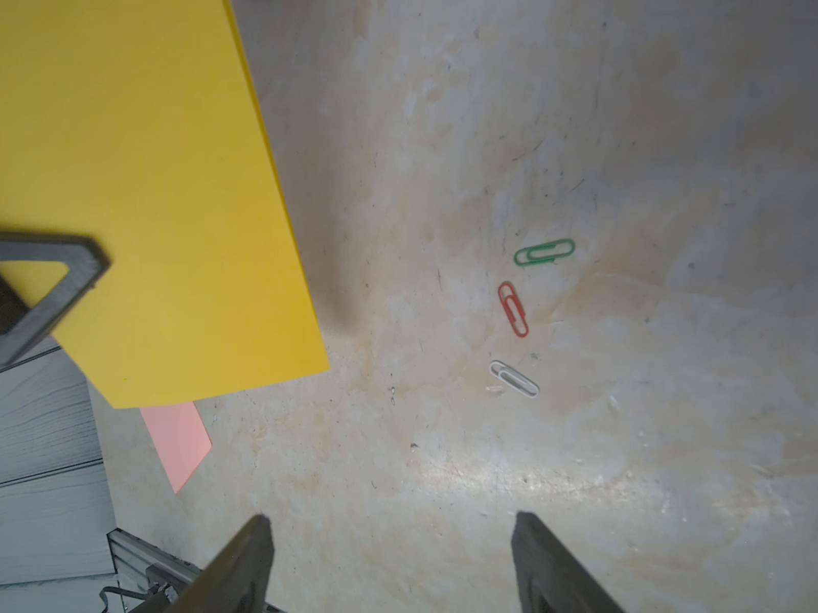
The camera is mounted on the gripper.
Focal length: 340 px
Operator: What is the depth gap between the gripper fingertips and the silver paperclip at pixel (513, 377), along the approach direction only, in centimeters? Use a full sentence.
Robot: Projected onto the approach axis, the distance from the fingertips to the silver paperclip at pixel (513, 377) comes to 9.1 cm.
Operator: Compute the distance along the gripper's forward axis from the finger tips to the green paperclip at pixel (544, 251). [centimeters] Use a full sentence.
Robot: The axial distance from the jaws to the green paperclip at pixel (544, 251) is 10.2 cm.
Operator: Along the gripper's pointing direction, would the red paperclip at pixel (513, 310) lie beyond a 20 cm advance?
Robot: No
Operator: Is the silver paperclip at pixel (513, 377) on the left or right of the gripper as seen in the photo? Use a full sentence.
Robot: To center on the silver paperclip at pixel (513, 377), the arm must translate right.
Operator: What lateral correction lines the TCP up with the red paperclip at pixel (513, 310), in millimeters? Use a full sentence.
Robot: Relative to the jaws, the side-to-side position of the red paperclip at pixel (513, 310) is 60 mm to the right.
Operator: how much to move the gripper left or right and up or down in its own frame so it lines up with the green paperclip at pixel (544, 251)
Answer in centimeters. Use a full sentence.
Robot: Aligning the claw with the green paperclip at pixel (544, 251) in the gripper's frame takes 7.1 cm to the right and 4.3 cm up.
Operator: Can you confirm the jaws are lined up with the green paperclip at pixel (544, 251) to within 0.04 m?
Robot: No
